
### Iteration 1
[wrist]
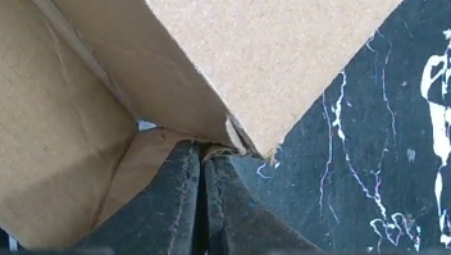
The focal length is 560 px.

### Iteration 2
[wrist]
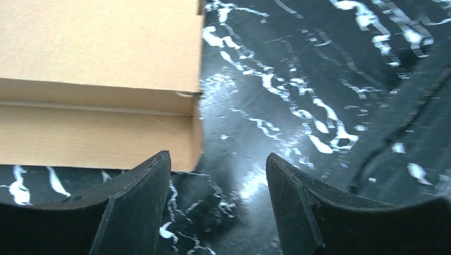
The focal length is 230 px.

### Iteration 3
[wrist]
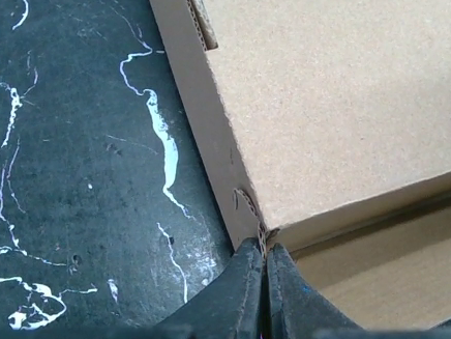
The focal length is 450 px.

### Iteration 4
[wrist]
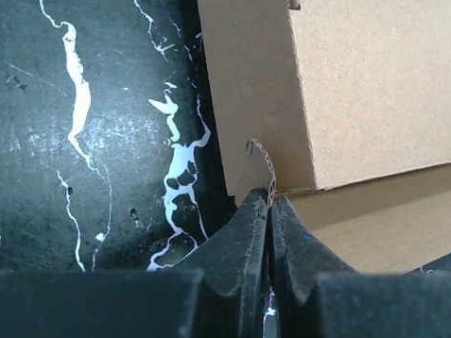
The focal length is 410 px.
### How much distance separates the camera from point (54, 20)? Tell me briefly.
I'd say 17.9cm.

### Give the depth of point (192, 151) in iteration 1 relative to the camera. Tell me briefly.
That's 13.4cm.

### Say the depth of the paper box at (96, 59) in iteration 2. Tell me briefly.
15.4cm.

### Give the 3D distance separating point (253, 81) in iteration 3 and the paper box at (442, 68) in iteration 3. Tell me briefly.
The distance is about 7.1cm.

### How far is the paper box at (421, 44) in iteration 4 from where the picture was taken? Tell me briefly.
Roughly 16.8cm from the viewpoint.

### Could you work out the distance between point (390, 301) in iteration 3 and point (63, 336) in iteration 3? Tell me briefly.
14.2cm

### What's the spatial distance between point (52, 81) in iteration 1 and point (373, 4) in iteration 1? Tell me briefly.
roughly 8.4cm

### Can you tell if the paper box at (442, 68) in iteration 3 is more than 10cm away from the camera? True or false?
True

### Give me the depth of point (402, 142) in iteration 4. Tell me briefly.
It's about 15.7cm away.

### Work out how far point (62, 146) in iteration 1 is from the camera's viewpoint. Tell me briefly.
Somewhere near 14.7cm.

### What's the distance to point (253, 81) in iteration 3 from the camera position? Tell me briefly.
Looks like 14.2cm.

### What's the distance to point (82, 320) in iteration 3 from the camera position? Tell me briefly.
The depth is 17.9cm.

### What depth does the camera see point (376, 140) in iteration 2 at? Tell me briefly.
Depth: 24.0cm.

